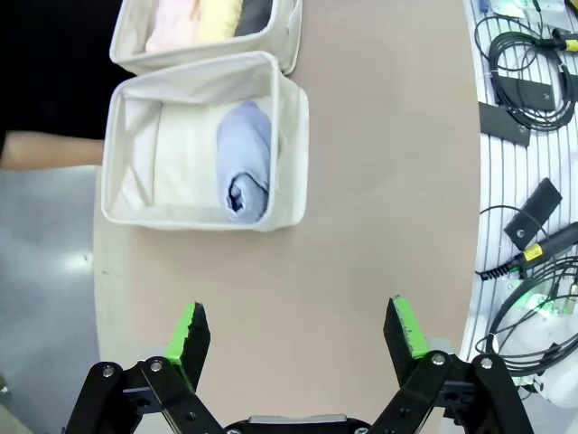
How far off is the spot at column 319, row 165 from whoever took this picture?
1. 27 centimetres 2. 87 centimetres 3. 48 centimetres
3.

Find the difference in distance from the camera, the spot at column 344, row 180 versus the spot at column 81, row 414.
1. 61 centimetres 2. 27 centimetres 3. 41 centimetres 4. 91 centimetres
3.

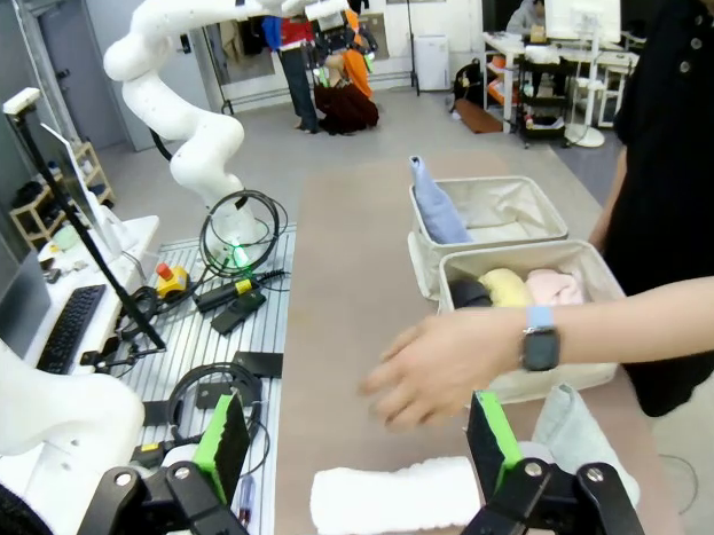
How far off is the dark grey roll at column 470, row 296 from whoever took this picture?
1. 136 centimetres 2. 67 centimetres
2.

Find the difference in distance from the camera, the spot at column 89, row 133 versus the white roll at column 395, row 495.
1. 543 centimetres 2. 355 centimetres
2.

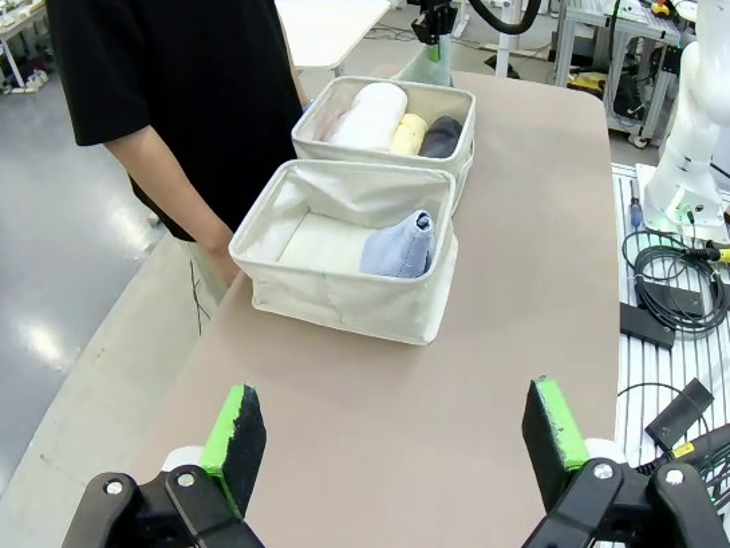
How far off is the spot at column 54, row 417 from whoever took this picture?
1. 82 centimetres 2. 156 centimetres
2.

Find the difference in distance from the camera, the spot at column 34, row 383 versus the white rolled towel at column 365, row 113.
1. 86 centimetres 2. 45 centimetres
1.

